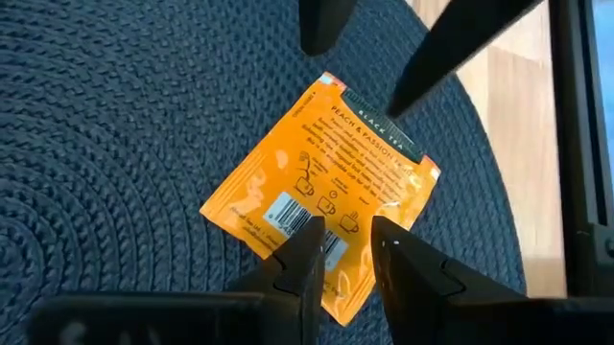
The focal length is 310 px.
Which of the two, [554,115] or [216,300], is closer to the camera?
[216,300]

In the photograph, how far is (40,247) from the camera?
3.61 inches

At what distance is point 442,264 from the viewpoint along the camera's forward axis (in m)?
0.068

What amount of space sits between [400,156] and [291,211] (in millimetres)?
51

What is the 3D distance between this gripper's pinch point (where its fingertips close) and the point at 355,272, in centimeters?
1.9

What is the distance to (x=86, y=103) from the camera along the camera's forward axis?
0.101m

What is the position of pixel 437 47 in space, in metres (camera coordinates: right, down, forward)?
(0.034, -0.034, 0.081)

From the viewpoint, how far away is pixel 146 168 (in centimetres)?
10.4

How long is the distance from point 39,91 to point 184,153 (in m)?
0.047

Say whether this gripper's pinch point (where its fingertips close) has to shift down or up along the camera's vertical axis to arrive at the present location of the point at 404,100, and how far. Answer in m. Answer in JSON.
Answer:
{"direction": "up", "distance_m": 0.043}

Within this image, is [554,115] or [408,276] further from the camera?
[554,115]

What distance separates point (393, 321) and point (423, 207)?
62 millimetres

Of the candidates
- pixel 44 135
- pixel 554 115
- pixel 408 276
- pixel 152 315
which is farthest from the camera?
pixel 554 115

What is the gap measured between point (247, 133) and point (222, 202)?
0.093 ft

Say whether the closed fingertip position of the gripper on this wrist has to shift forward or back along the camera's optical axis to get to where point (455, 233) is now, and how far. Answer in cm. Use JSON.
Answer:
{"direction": "forward", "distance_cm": 2.5}

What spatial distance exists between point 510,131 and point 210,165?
0.475 feet

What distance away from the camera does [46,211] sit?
9.4 centimetres

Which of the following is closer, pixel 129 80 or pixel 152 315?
pixel 152 315

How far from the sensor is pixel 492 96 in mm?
156

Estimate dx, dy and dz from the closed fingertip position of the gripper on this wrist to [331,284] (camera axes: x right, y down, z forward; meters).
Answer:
(-0.002, 0.020, 0.001)

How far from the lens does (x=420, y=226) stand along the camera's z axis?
13.0 cm

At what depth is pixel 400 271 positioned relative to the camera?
75 mm

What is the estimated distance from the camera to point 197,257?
4.06 inches

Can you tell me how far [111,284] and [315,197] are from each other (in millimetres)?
72

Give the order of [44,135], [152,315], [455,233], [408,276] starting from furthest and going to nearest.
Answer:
[455,233] → [44,135] → [408,276] → [152,315]

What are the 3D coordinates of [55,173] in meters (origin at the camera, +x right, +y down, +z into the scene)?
(-0.079, -0.001, 0.095)

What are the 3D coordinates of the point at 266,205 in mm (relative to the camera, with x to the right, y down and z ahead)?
(-16, 11, 111)
